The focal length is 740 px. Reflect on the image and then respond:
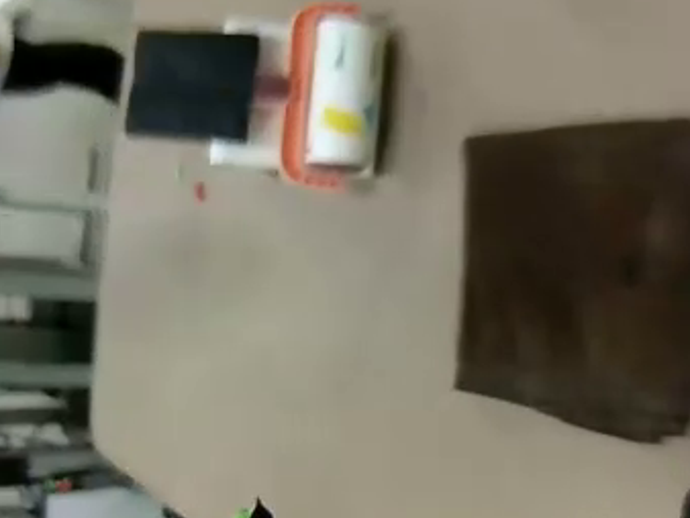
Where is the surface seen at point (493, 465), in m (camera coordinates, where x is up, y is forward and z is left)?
(-0.125, 0.434, -0.090)

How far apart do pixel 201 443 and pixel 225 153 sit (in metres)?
0.305

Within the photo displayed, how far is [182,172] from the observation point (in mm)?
738

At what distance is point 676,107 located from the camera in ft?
1.191

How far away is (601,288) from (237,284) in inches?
13.94

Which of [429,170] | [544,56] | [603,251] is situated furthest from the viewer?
[429,170]

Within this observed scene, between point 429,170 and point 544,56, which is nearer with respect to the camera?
point 544,56

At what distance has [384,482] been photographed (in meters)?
0.501

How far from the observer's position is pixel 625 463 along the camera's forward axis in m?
0.369

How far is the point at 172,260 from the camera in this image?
74.2cm

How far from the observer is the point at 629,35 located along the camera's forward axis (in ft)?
1.264

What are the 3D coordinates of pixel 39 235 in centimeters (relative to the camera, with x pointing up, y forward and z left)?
(10.7, 289.5, 125.4)

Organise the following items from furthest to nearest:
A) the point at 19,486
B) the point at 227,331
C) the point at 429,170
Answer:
1. the point at 19,486
2. the point at 227,331
3. the point at 429,170

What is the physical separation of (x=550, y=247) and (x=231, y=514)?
39.3 centimetres

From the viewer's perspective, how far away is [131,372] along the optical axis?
0.801m

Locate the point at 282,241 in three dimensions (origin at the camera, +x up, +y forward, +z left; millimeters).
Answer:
(14, 604, 50)

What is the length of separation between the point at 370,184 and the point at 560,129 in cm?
16.1

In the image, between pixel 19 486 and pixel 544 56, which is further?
pixel 19 486

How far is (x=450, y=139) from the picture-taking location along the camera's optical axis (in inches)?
18.92

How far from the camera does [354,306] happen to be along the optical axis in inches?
21.14

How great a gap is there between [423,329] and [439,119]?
0.459 feet

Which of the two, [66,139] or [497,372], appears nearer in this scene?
[497,372]

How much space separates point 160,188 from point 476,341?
44.6 cm
